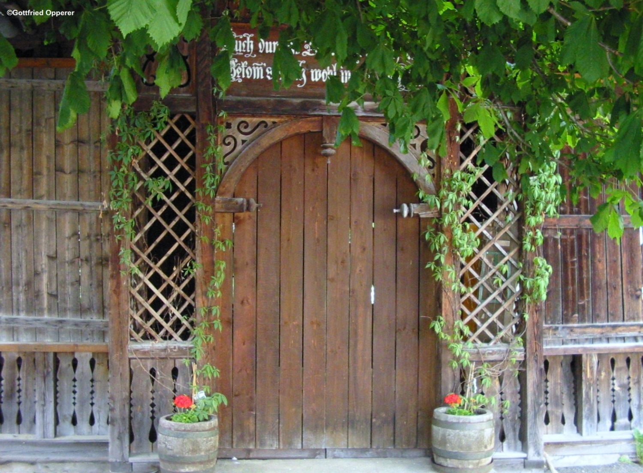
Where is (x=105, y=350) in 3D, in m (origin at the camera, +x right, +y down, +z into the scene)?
(-1.68, 0.88, 4.96)

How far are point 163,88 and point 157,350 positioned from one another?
2.52 meters

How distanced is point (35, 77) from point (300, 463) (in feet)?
12.1

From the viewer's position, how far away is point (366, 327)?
5102 mm

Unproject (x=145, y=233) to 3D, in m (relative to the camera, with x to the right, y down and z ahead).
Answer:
(-1.47, -0.03, 5.34)

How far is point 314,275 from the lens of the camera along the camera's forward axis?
16.7 feet

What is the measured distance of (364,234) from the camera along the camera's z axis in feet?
16.8

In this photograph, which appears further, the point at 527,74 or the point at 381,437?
the point at 381,437

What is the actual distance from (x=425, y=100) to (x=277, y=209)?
218cm

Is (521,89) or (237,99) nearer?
(521,89)

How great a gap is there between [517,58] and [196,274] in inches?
110

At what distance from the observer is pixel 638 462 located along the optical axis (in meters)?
5.37

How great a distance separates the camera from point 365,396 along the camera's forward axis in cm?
508

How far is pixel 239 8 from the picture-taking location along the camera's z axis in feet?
12.3

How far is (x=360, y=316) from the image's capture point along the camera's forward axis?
5.10 metres

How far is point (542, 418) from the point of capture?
510cm

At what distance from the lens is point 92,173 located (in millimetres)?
5066

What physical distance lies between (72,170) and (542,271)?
149 inches

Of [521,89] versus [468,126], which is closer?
[521,89]

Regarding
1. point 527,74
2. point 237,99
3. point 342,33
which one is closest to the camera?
point 342,33

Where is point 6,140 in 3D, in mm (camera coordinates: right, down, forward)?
(-2478, -752, 5039)

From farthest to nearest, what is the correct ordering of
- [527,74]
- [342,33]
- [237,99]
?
[237,99]
[527,74]
[342,33]

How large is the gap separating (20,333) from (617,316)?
16.1 ft
